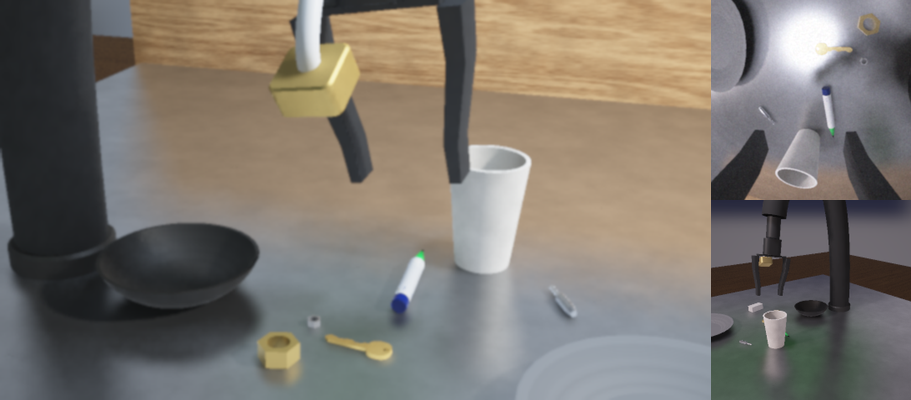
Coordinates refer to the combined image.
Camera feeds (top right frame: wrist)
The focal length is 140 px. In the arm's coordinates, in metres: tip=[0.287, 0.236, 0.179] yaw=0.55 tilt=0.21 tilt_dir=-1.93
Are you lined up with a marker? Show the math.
Marker: at (829, 108)
Spot straight below the gripper: (823, 84)
Error right in the picture ≈ 0.012 m
Error up in the picture ≈ -0.033 m
Picture right, in the arm's axes = (cos(yaw), sin(yaw)) = (cos(0.55), sin(0.55)) = (0.853, 0.523)
Picture up, in the arm's axes = (-sin(yaw), cos(yaw)) = (-0.523, 0.853)
Move = error right × picture right + error up × picture up = 0.012 × (0.853, 0.523) + (-0.033) × (-0.523, 0.853) = (0.027, -0.022) m
New position = tip + move = (0.287, 0.236) + (0.027, -0.022) = (0.314, 0.214) m
Distance to move = √(0.027² + (-0.022)²) = 0.035 m
Lined up (within 0.02 m)? 0.035 ≥ 0.02, so no
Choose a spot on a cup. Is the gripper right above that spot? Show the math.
Cup: at (801, 160)
Spot straight below the gripper: (823, 84)
Error right in the picture ≈ -0.018 m
Error up in the picture ≈ -0.087 m
Picture right, in the arm's axes = (cos(yaw), sin(yaw)) = (cos(0.55), sin(0.55)) = (0.853, 0.523)
Picture up, in the arm's axes = (-sin(yaw), cos(yaw)) = (-0.523, 0.853)
Move = error right × picture right + error up × picture up = -0.018 × (0.853, 0.523) + (-0.087) × (-0.523, 0.853) = (0.030, -0.084) m
New position = tip + move = (0.287, 0.236) + (0.030, -0.084) = (0.317, 0.152) m
Distance to move = √(0.030² + (-0.084)²) = 0.089 m
Lined up (within 0.02 m)? 0.089 ≥ 0.02, so no
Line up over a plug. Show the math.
Plug: at (766, 114)
Spot straight below the gripper: (823, 84)
Error right in the picture ≈ -0.106 m
Error up in the picture ≈ -0.068 m
Picture right, in the arm's axes = (cos(yaw), sin(yaw)) = (cos(0.55), sin(0.55)) = (0.853, 0.523)
Picture up, in the arm's axes = (-sin(yaw), cos(yaw)) = (-0.523, 0.853)
Move = error right × picture right + error up × picture up = -0.106 × (0.853, 0.523) + (-0.068) × (-0.523, 0.853) = (-0.055, -0.113) m
New position = tip + move = (0.287, 0.236) + (-0.055, -0.113) = (0.232, 0.123) m
Distance to move = √((-0.055)² + (-0.113)²) = 0.126 m
Lined up to begin with (within 0.02 m)? 0.126 ≥ 0.02, so no
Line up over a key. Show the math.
Key: at (827, 48)
Spot straight below the gripper: (823, 84)
Error right in the picture ≈ 0.005 m
Error up in the picture ≈ 0.057 m
Picture right, in the arm's axes = (cos(yaw), sin(yaw)) = (cos(0.55), sin(0.55)) = (0.853, 0.523)
Picture up, in the arm's axes = (-sin(yaw), cos(yaw)) = (-0.523, 0.853)
Move = error right × picture right + error up × picture up = 0.005 × (0.853, 0.523) + 0.057 × (-0.523, 0.853) = (-0.026, 0.051) m
New position = tip + move = (0.287, 0.236) + (-0.026, 0.051) = (0.261, 0.287) m
Distance to move = √((-0.026)² + 0.051²) = 0.057 m
Lined up to begin with (within 0.02 m)? 0.057 ≥ 0.02, so no
